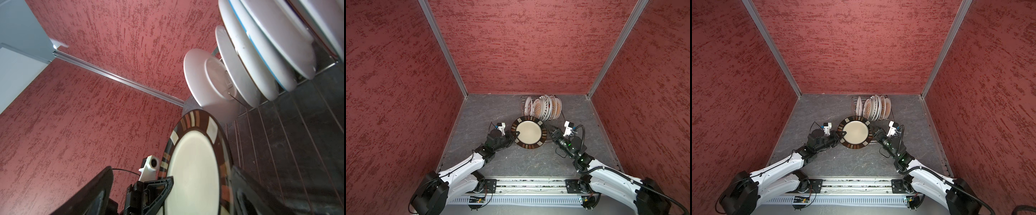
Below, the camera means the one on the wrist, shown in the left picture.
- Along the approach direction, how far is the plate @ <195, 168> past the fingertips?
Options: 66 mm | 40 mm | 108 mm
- 66 mm
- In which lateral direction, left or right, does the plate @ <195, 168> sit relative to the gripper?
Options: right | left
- right
